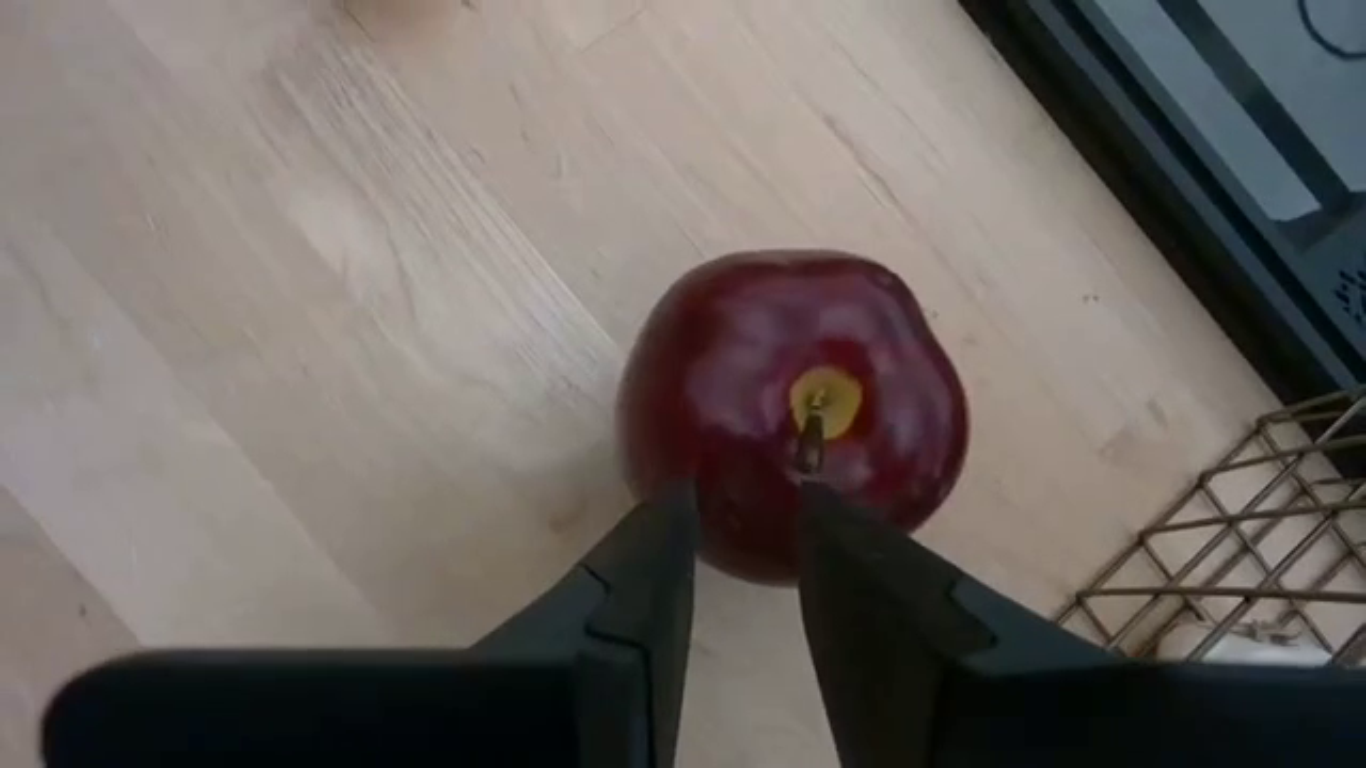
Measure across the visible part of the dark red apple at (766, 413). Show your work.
Actual size ≈ 6.4 cm
Opposite edges: (628, 475), (933, 341)
Apparent size = √((933 − 628)² + (475 − 341)²) = 333 px
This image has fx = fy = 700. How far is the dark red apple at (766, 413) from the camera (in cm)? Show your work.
Distance from the camera = focal length × actual size / apparent size = 700 × 6.4 / 333 = 13.5 cm
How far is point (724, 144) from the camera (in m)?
0.208
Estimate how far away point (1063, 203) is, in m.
0.223
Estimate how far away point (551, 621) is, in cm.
6.2
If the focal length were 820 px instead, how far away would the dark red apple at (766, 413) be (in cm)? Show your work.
Distance from the camera = focal length × actual size / apparent size = 820 × 6.4 / 333 = 15.8 cm
